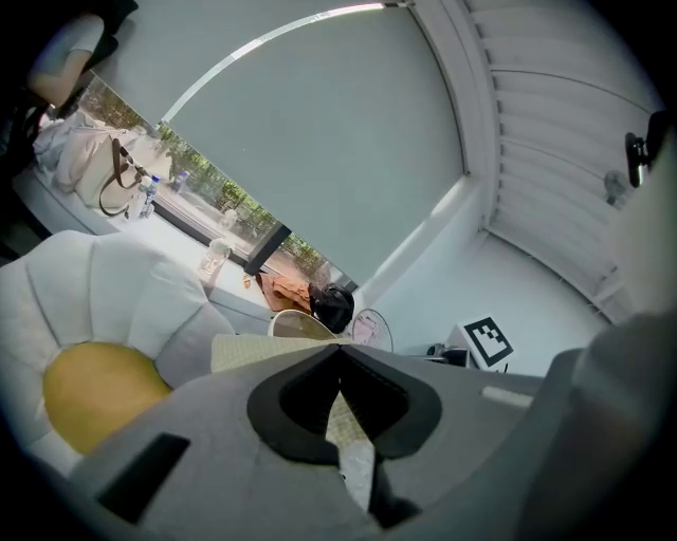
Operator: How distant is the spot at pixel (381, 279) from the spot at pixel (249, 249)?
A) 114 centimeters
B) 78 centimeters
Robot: A
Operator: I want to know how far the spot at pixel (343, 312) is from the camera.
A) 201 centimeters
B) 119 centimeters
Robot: B
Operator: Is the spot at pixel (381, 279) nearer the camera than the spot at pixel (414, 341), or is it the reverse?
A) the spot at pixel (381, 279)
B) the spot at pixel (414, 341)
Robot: A
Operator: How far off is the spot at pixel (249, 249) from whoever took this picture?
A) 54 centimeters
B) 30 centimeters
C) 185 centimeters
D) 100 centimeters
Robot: D
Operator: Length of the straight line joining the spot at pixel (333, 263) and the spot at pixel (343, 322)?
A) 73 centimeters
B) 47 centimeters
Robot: B
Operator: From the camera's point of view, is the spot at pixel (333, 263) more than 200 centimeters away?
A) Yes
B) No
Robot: B
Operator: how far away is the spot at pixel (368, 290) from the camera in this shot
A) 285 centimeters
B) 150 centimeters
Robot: B
